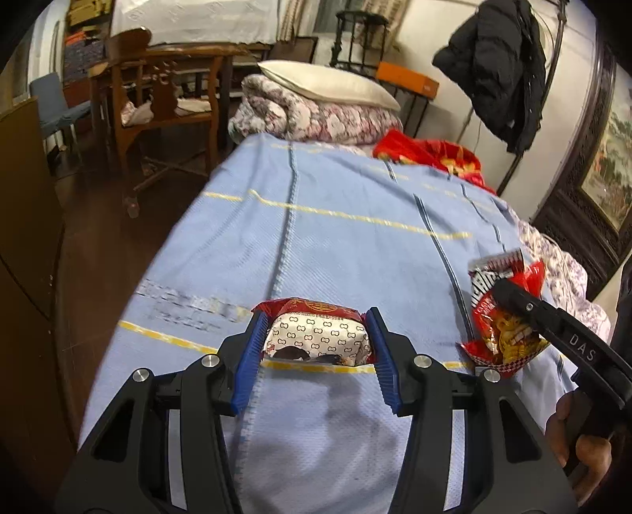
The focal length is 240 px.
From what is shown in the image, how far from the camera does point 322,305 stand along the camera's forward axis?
0.388 ft

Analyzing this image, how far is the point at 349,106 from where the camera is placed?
0.931 meters

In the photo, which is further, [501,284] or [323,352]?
[501,284]

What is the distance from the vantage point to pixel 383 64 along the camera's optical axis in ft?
3.745

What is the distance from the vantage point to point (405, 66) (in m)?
1.307

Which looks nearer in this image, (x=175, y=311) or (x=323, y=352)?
(x=323, y=352)

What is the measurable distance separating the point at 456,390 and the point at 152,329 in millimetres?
165

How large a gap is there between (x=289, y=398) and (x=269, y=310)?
5.3 cm

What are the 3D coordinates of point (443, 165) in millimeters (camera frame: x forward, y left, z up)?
(837, -497, 350)

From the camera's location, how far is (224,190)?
9.54 inches

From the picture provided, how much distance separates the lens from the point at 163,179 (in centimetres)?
108.8

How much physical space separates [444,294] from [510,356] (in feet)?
0.285

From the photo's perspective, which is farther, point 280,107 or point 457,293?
point 280,107

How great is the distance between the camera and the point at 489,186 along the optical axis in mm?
1133

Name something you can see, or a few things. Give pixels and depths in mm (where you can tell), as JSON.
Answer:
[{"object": "red blanket", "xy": [430, 154], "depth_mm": 922}, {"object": "bed", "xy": [336, 245], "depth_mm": 217}, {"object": "black coat", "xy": [497, 67]}, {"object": "pale pillow", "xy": [327, 85], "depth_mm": 835}, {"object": "folded floral quilt", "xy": [311, 115], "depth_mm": 802}, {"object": "framed landscape painting", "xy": [608, 166]}]

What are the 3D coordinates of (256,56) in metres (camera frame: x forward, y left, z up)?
(2.220, 0.757, 2.425)

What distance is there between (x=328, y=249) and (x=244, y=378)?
150 millimetres

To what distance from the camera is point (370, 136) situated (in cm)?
103.2
